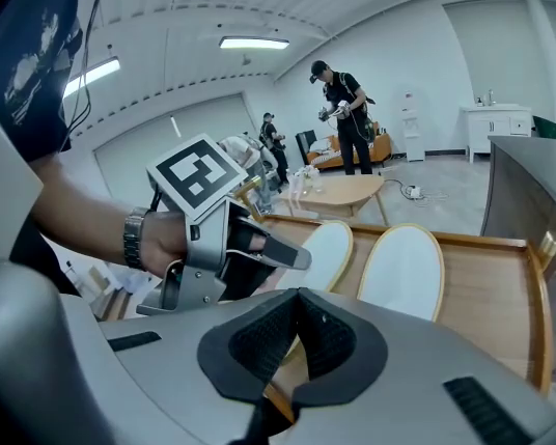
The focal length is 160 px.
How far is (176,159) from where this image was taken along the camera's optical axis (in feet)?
0.381

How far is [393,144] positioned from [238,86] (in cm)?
359.9

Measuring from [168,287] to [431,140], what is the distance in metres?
3.315

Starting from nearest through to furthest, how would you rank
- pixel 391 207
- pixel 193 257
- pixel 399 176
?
1. pixel 193 257
2. pixel 391 207
3. pixel 399 176

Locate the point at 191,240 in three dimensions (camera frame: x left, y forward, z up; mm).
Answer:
(64, 110, -13)

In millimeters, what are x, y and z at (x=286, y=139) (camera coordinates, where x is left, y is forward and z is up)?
(-194, 3761, 2151)

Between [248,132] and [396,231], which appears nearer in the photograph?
[396,231]

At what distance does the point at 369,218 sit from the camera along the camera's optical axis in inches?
52.94

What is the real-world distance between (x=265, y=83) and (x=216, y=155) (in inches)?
180.56

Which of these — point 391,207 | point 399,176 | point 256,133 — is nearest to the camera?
point 391,207

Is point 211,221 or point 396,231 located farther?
point 396,231

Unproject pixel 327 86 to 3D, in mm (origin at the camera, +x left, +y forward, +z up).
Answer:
(-513, 1357, 1532)

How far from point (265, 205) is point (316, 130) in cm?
237.6

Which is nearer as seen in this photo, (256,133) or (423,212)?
(423,212)

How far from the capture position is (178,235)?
11.8 centimetres

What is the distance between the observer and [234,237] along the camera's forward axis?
144 millimetres

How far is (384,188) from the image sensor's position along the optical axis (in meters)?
1.665

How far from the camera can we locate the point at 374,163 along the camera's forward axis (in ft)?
8.209

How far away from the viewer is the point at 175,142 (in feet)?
9.133

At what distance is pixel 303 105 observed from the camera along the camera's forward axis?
3157mm

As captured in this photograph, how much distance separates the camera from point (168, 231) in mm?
119

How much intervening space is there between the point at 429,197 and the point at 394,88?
2.100 metres

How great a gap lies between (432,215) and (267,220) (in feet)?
4.532
